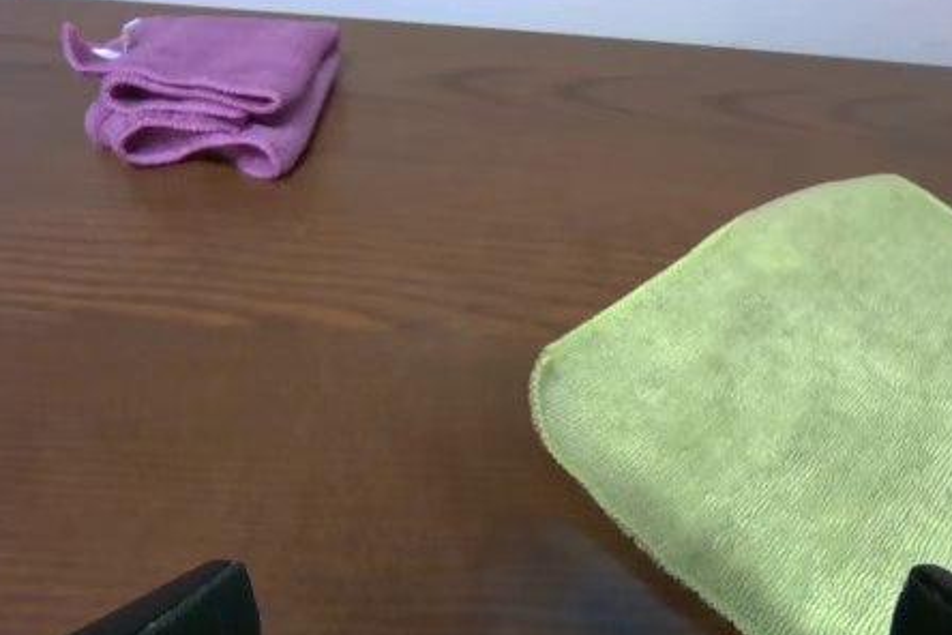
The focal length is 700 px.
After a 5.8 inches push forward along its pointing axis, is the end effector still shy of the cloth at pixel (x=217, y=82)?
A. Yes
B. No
A.
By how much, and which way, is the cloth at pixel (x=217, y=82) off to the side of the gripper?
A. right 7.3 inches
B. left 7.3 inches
B.
